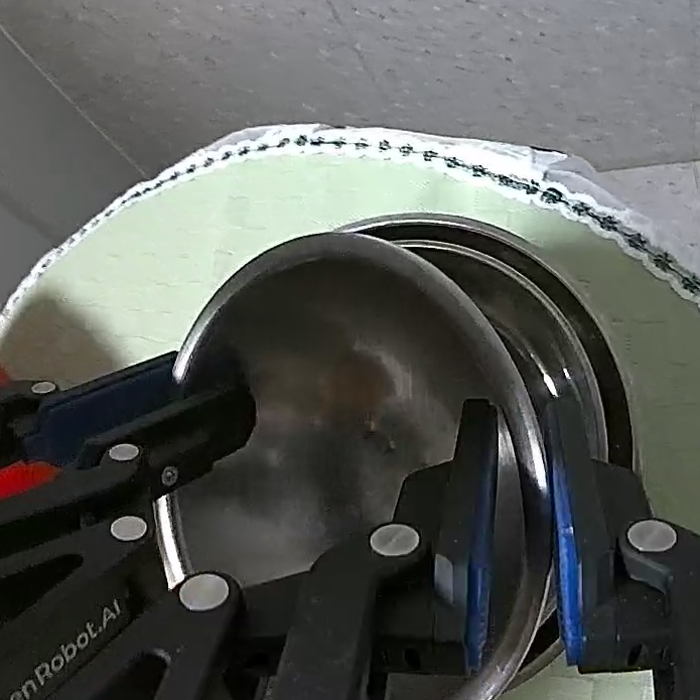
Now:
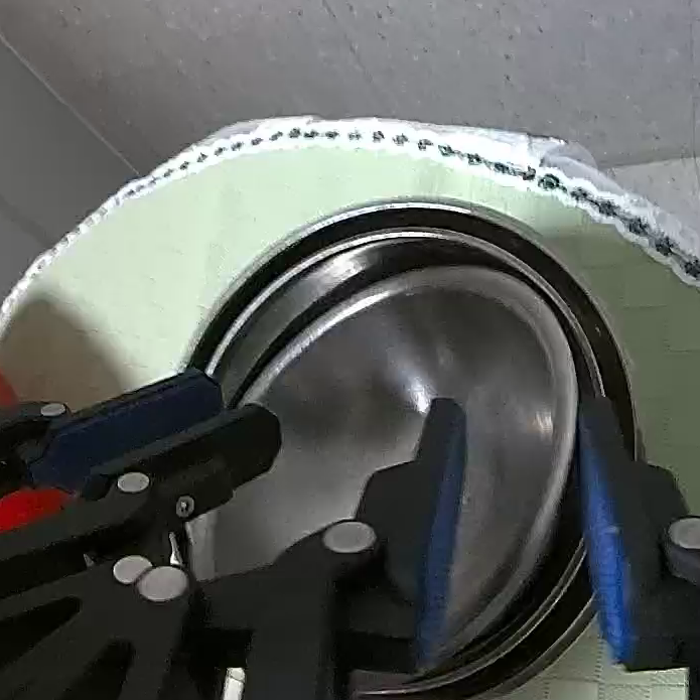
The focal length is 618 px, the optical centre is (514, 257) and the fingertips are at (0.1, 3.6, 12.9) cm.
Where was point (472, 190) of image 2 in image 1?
[476, 203]
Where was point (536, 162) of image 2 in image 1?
[539, 176]
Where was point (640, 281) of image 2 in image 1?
[638, 296]
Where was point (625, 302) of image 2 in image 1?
[624, 316]
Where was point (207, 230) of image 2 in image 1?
[214, 236]
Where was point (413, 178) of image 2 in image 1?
[418, 190]
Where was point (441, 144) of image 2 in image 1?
[446, 155]
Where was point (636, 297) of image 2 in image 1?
[634, 311]
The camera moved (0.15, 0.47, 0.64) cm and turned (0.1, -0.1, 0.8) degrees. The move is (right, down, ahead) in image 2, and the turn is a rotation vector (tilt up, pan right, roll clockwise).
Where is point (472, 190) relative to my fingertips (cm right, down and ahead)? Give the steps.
Match in image 1: (476, 203)
Lens distortion: too large to triangulate
Estimated depth ≈ 24.2 cm
Right of the camera = (x - centre x) * depth / focal length = (472 - 514) * 24.2 / 618 = -1.6 cm
Down from the camera = (y - centre y) * depth / focal length = (190 - 257) * 24.2 / 618 = -2.6 cm
From the fingertips = (right, down, depth) - fingertips = (-1.6, -2.6, 24.2) - (0.1, 3.6, 12.9) = (-1.7, -6.2, 11.3) cm
Is that point where the fingertips would close? no
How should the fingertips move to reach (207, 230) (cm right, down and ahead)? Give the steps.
Match in image 1: (214, 236)
Lens distortion: too large to triangulate
Estimated depth ≈ 27.8 cm
Right of the camera ≈ -15.1 cm
Down from the camera ≈ -1.4 cm
From the fingertips = (right, down, depth) - fingertips = (-15.1, -1.4, 27.8) - (0.1, 3.6, 12.9) = (-15.2, -5.0, 14.9) cm
Is that point where the fingertips would close? no
